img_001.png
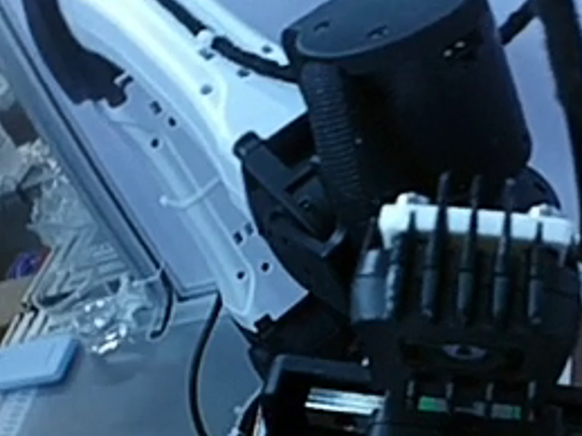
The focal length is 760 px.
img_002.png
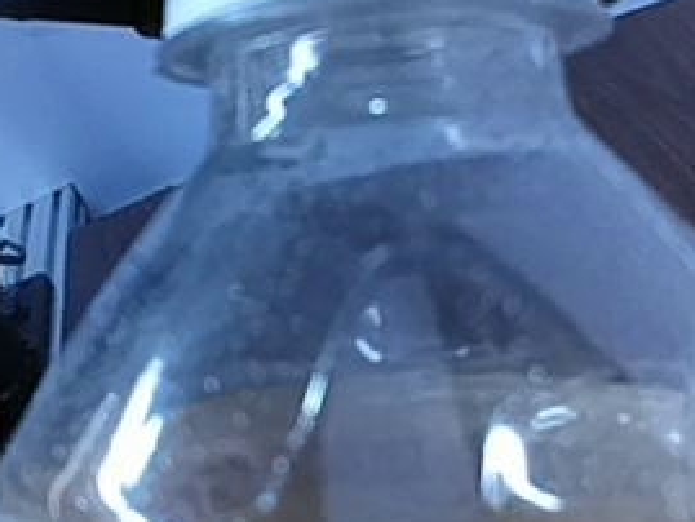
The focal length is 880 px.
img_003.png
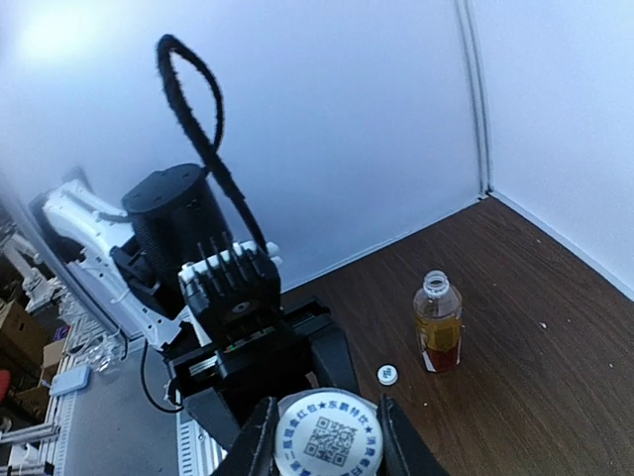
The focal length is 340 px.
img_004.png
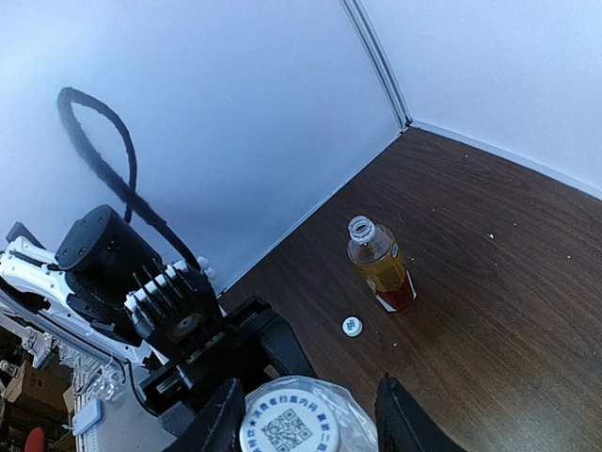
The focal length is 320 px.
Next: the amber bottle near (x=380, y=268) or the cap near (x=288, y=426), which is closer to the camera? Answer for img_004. The cap
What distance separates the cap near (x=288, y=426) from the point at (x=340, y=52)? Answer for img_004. ~72.9 cm
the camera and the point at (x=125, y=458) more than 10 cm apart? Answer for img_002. Nope
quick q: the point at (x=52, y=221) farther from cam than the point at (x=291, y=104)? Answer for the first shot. Yep
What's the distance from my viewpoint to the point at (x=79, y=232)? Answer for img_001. ~110.9 cm
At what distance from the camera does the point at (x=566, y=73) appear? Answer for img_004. ~32.8 cm
